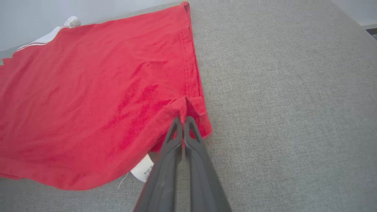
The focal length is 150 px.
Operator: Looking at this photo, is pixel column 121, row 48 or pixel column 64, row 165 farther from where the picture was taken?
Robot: pixel column 121, row 48
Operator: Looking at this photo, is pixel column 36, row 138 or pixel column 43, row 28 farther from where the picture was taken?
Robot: pixel column 43, row 28
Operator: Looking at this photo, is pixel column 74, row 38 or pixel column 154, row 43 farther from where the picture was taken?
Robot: pixel column 74, row 38
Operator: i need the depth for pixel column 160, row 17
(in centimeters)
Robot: 27.3
